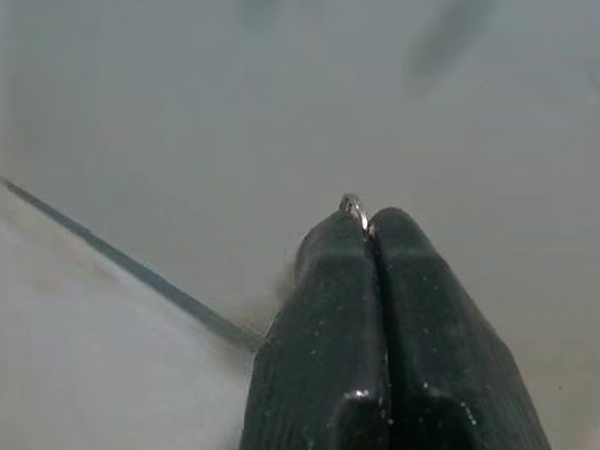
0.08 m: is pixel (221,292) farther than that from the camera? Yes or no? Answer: yes
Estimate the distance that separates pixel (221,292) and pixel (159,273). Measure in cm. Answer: 3.1 cm
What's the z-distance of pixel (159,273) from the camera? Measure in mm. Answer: 191 mm
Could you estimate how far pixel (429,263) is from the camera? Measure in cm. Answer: 7.2 cm
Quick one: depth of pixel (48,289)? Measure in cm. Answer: 23.7 cm
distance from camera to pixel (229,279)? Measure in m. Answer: 0.170 m
